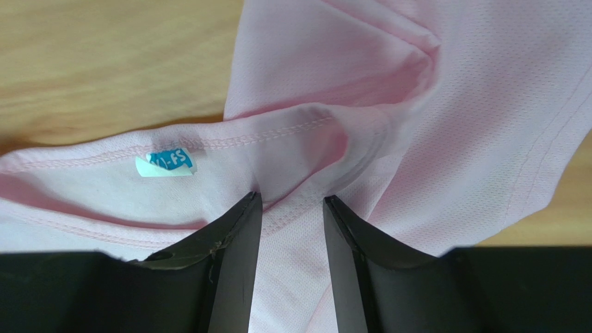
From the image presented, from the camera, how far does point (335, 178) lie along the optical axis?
0.449 feet

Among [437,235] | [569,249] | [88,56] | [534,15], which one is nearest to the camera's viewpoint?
[569,249]

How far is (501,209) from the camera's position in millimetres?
141

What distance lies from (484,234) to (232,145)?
0.132 metres

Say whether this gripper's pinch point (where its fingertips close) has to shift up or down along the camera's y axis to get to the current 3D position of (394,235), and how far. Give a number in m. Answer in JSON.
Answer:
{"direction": "down", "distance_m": 0.019}

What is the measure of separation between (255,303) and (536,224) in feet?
0.546

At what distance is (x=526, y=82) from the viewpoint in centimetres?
11.2

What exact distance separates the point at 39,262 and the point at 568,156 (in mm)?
175

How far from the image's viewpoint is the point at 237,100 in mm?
127

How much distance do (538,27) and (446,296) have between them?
0.115m

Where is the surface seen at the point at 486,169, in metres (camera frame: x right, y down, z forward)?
(0.085, 0.002, 0.130)

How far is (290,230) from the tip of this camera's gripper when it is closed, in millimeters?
21

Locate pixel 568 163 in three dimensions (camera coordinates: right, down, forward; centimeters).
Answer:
(12.2, -0.1, 13.1)

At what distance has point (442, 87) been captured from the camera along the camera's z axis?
0.381ft

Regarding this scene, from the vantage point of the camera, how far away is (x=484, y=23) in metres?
0.104

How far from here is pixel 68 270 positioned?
0.033 meters

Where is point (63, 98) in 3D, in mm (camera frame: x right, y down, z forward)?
(-106, -31, 136)

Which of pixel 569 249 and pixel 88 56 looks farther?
pixel 88 56

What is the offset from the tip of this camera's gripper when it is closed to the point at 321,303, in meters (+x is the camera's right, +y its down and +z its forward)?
(0.020, 0.072, 0.043)

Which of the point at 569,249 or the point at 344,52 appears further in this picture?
the point at 344,52

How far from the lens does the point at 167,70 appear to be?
12.5 centimetres

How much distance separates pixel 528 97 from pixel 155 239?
19.5 centimetres

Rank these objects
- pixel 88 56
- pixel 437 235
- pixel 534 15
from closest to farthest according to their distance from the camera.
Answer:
pixel 534 15
pixel 88 56
pixel 437 235

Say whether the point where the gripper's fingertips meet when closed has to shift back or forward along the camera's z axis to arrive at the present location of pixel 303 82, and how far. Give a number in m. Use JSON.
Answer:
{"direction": "back", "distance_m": 0.028}

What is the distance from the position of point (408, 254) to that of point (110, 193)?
0.155m

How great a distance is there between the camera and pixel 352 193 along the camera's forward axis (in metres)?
0.140

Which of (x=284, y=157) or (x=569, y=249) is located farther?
(x=284, y=157)
